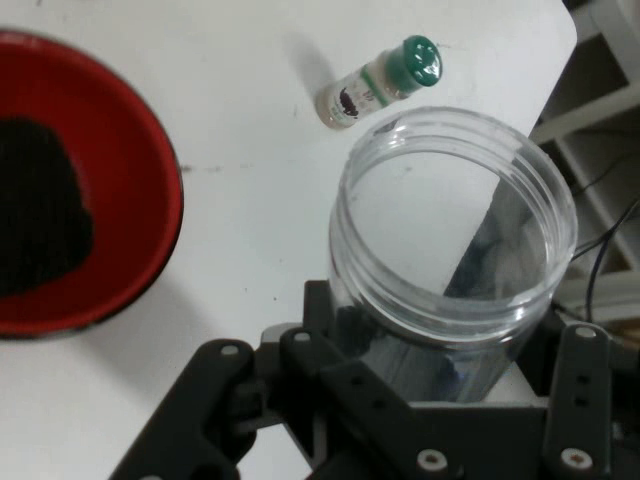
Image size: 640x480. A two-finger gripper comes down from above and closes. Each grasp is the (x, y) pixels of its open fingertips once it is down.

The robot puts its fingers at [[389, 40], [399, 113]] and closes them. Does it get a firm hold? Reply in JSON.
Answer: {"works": true}

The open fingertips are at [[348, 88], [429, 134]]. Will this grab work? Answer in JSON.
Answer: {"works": false, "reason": "slips"}

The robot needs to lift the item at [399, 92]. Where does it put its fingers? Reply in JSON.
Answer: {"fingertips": [[375, 39], [413, 113]]}

